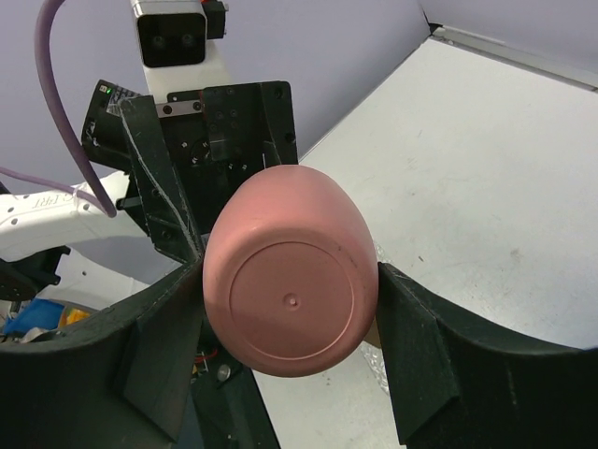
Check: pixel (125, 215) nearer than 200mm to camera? No.
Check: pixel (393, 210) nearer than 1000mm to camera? Yes.
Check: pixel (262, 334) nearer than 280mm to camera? Yes.
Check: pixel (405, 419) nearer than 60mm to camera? No.
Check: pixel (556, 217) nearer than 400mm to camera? No.
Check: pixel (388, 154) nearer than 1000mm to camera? Yes.
